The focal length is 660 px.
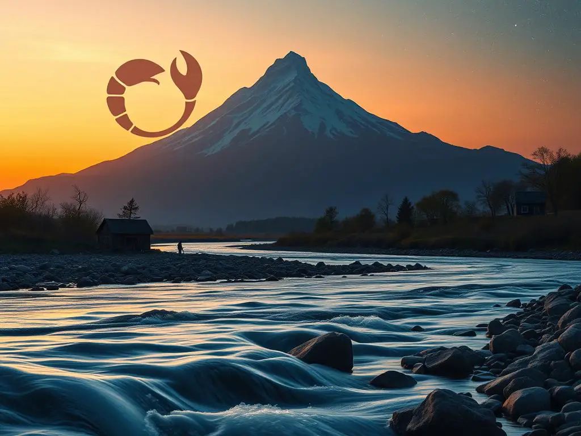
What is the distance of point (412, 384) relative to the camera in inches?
386

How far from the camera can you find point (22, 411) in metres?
7.21

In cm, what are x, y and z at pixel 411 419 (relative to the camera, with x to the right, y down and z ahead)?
(137, 228, 754)

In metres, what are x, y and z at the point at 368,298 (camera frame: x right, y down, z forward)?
(2.80, 2.90, 23.84)

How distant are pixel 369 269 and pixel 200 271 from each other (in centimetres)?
1246

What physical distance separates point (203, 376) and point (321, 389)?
67.0 inches

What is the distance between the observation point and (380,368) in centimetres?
1134

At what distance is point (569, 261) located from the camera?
2287 inches

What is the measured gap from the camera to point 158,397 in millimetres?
8352

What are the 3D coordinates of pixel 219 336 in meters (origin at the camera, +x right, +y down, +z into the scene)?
(-1.46, 2.44, 13.65)

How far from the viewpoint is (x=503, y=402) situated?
27.6ft

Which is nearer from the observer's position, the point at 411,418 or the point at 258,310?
the point at 411,418

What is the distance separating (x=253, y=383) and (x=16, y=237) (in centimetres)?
5503

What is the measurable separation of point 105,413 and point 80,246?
188 feet

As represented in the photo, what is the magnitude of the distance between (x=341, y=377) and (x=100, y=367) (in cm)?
364

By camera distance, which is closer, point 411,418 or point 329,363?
point 411,418

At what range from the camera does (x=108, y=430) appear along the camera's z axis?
279 inches

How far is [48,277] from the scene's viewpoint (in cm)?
3033

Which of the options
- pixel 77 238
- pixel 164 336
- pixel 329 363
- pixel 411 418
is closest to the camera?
pixel 411 418

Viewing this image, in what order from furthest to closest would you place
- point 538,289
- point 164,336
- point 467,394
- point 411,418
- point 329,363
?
point 538,289 > point 164,336 > point 329,363 > point 467,394 > point 411,418

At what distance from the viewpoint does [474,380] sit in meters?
9.93

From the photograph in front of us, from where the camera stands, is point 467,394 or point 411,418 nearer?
point 411,418

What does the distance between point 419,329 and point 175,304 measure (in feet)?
28.1
